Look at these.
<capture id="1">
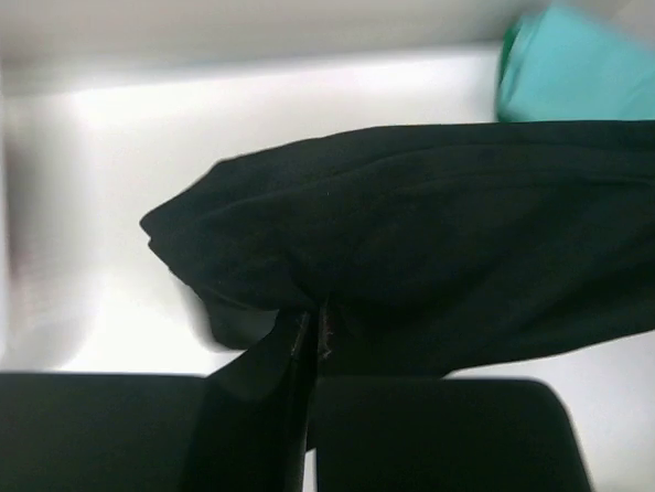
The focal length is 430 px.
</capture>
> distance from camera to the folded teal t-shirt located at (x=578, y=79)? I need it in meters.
0.652 metres.
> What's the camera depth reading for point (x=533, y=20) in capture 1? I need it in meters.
0.681 metres.
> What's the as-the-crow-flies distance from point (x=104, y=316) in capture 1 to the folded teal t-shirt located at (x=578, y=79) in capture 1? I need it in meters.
0.731 metres.
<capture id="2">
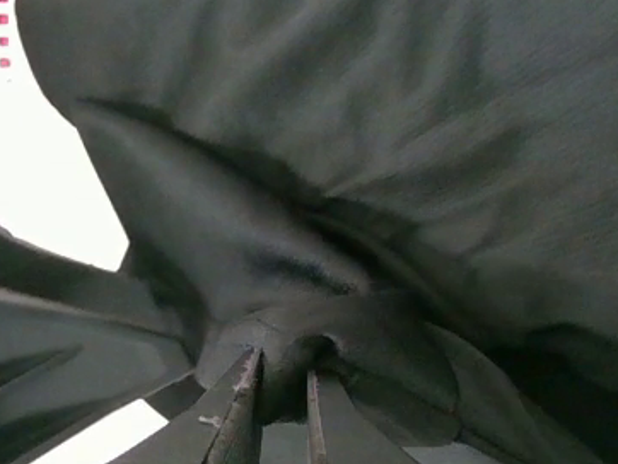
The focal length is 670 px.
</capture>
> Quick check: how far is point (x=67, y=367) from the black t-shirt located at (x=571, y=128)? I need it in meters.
0.159 metres.
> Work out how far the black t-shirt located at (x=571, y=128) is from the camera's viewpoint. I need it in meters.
0.153 metres.
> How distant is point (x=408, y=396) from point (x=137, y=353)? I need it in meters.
0.090 metres.
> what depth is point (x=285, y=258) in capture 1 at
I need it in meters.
0.153 metres.
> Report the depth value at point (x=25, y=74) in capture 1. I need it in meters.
0.504 metres.
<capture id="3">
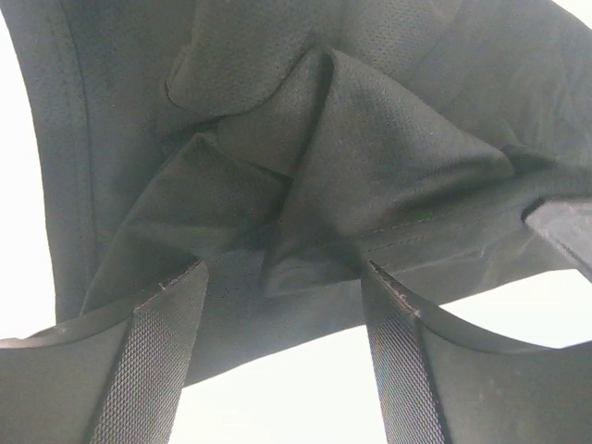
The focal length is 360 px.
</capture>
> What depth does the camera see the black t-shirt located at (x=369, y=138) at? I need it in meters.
0.138 metres.
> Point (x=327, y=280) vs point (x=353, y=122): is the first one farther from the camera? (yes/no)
Yes.
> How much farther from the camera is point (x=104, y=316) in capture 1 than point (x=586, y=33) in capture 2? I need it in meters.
0.326 metres.
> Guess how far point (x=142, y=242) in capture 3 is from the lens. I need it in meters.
0.125 metres.
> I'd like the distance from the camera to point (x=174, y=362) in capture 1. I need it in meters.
0.473 metres.
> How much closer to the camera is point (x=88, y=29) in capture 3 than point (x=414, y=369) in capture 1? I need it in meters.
0.077 metres.
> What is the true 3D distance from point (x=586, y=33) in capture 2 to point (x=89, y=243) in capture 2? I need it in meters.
0.278 metres.
